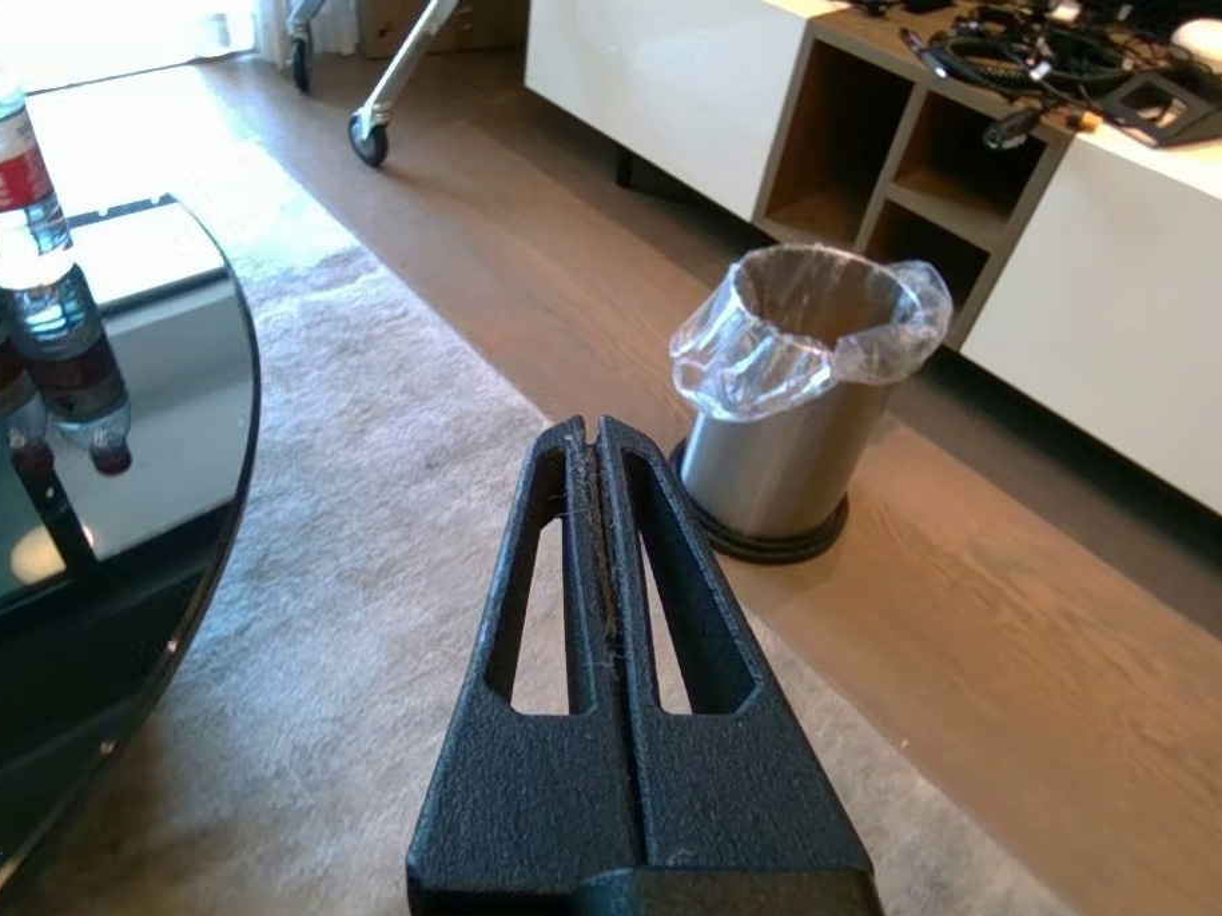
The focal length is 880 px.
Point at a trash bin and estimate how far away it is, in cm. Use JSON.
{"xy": [796, 401], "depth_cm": 78.1}
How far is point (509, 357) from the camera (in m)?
1.285
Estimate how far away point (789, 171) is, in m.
1.308
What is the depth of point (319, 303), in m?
1.334
